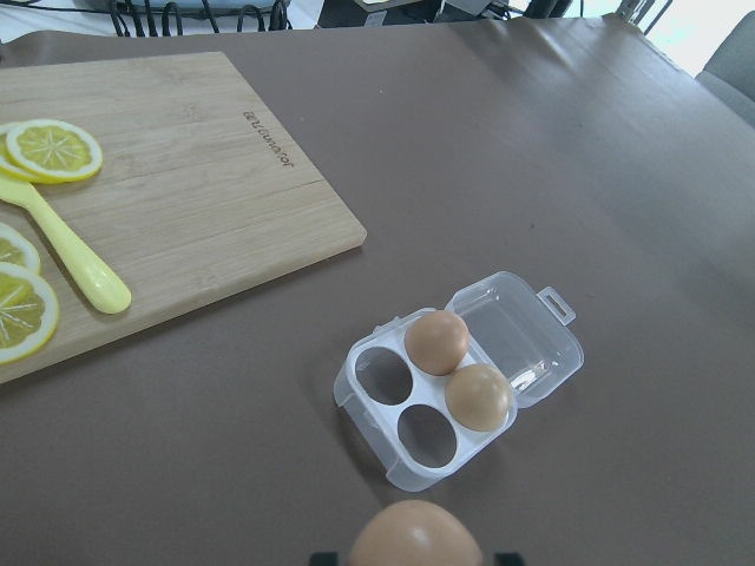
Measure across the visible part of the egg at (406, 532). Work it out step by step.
Physical span: about 3.6 cm
Opposite edges: (360, 532), (470, 532)
Span in the image = 470 - 360 = 110 px
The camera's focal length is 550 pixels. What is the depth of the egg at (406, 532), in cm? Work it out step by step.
Depth = focal length * physical span / span in the image = 550 * 3.6 / 110 = 18.0 cm
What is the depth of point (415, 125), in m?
0.61
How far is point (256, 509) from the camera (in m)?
0.31
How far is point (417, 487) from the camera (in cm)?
34.1
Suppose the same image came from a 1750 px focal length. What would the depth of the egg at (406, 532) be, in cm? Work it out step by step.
Depth = focal length * physical span / span in the image = 1750 * 3.6 / 110 = 57.3 cm
